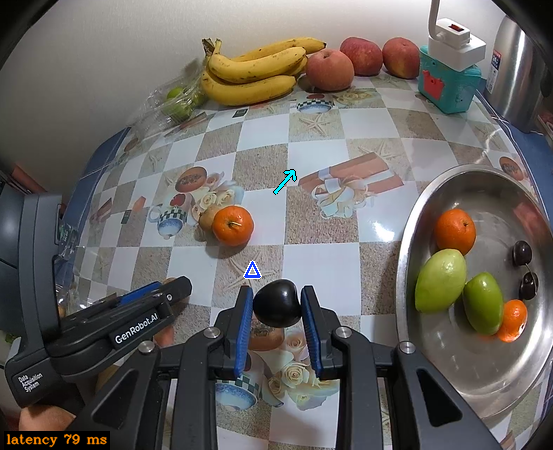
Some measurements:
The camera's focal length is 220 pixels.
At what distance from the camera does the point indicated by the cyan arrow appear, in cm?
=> 22
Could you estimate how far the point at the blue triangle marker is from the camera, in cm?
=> 19
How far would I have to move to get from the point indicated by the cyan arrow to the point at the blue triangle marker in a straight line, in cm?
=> 11
